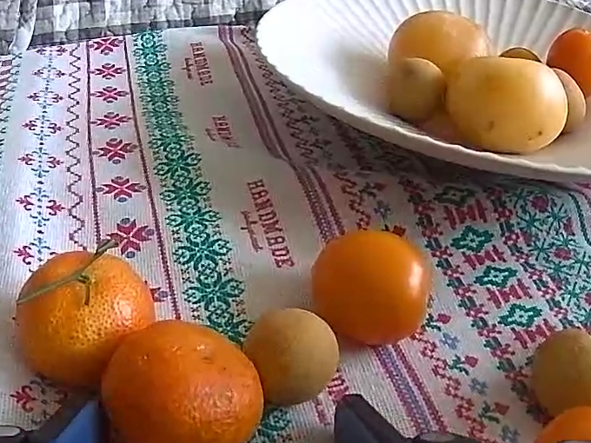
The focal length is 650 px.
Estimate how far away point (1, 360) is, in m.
0.175
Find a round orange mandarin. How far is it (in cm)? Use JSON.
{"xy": [182, 396], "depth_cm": 14.2}
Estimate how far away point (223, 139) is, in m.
0.281
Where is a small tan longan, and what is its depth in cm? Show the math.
Position in the image: (293, 357)
Opposite edges: (275, 310), (314, 397)
Apparent size = sqrt((314 - 275)^2 + (397 - 310)^2) = 95 px
Actual size: about 2.5 cm
Distance from the camera = focal length * actual size / apparent size = 650 * 2.5 / 95 = 17.1 cm
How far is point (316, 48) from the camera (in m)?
0.290
